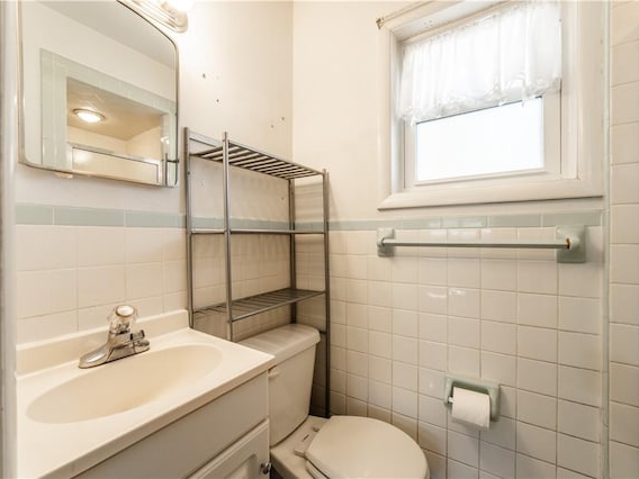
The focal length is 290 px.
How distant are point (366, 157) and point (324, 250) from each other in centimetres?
48

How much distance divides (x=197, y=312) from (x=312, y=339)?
0.49 metres

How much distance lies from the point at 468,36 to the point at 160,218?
1.37 m

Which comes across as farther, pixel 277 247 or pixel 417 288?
pixel 277 247

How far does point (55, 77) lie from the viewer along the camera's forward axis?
78 centimetres

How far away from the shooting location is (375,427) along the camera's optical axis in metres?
1.11

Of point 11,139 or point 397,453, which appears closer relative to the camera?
point 11,139

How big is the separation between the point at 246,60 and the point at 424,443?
181 cm

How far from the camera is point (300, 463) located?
39.8 inches

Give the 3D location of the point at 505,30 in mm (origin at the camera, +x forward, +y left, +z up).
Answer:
(1057, -706, 790)

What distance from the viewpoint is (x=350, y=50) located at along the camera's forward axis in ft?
4.42

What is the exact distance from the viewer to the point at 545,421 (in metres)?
0.94

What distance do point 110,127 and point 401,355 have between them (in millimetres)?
1320

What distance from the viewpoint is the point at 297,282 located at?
1.52 meters

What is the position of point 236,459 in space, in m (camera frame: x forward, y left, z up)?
(0.72, 0.20, -0.54)

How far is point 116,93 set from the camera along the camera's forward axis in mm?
890

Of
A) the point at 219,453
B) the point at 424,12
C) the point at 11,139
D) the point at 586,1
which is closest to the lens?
the point at 11,139

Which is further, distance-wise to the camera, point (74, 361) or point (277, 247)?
point (277, 247)

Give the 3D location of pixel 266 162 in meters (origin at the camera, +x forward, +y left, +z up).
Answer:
(1.23, 0.22, 0.33)

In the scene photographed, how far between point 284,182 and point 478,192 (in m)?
0.90

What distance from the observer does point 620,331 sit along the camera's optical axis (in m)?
0.80

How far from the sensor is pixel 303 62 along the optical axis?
152cm

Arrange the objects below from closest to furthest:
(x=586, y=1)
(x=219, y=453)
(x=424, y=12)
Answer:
(x=219, y=453)
(x=586, y=1)
(x=424, y=12)
